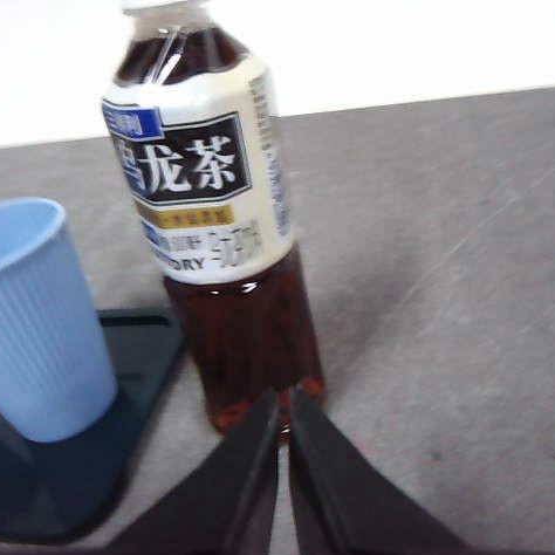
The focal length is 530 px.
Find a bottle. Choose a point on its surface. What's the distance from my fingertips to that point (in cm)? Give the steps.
Where the fingertips would meet: pixel (285, 406), depth ≈ 12.3 cm
Bottle: pixel (186, 102), depth ≈ 17.1 cm
Ahead = object depth - fingertip depth = 17.1 - 12.3 = 4.8 cm
Right of the fingertips ≈ -3.2 cm
Down from the fingertips ≈ -8.7 cm
Distance = √(ahead² + right² + down²) = √(4.8² + (-3.2)² + (-8.7)²) = 10.4 cm
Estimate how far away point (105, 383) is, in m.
0.28
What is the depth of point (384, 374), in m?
0.29
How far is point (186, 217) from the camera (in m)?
0.19
